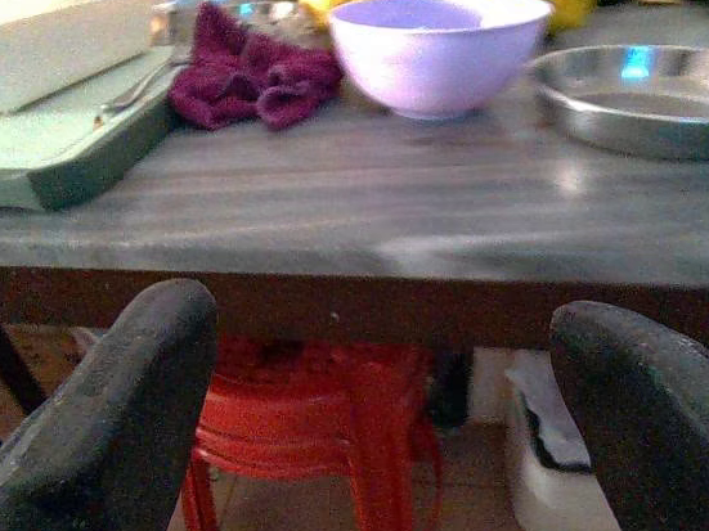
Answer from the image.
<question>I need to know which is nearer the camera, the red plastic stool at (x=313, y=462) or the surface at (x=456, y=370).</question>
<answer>red plastic stool at (x=313, y=462)</answer>
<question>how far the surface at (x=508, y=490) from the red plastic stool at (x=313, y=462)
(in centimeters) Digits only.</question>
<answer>51.0</answer>
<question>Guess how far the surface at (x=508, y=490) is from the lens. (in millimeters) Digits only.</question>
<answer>885</answer>
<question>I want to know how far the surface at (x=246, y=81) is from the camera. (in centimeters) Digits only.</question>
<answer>37.4</answer>
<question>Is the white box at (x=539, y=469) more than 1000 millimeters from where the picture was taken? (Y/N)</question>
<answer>N</answer>
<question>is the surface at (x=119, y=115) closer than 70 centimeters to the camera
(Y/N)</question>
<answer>Y</answer>
